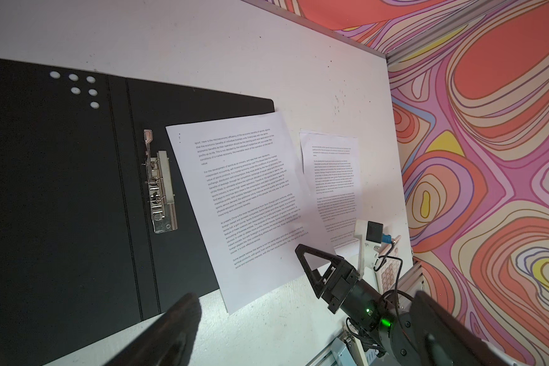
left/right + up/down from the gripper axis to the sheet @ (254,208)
8.3 cm left, then 12.3 cm down
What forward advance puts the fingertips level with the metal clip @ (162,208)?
20.0 cm
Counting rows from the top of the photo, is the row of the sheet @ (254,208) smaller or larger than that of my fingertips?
smaller
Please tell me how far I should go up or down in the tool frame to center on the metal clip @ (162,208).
7.5 cm down
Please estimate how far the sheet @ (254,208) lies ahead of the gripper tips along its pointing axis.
27.4 cm
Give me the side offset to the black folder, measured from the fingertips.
25.2 cm left
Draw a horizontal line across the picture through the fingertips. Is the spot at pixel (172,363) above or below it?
below
